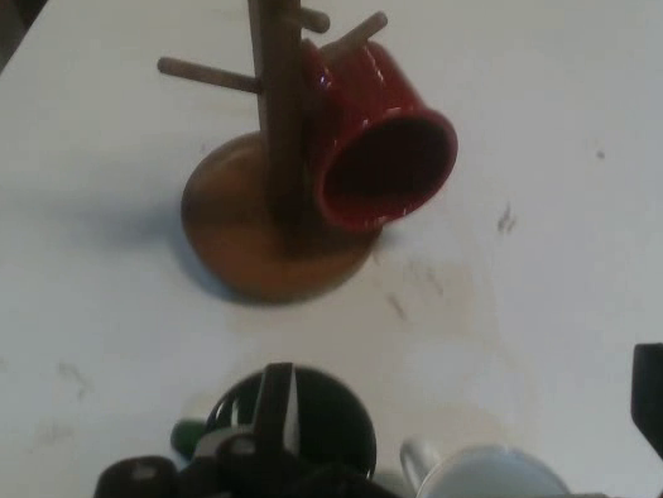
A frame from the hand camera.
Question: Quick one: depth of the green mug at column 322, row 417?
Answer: 37.3 centimetres

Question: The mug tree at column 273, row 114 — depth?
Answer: 46.0 centimetres

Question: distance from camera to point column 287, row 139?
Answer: 48.2 centimetres

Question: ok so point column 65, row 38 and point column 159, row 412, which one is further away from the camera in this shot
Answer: point column 65, row 38

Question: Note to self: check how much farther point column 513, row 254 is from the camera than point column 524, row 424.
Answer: 7.3 centimetres

